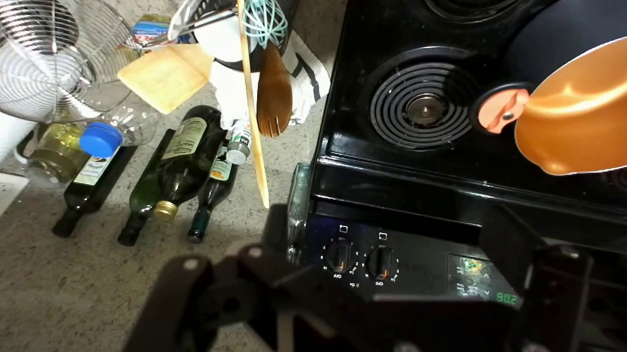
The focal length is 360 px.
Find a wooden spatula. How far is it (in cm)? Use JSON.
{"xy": [166, 74], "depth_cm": 37.7}
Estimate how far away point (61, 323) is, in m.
0.605
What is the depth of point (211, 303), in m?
0.110
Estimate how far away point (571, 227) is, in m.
0.770
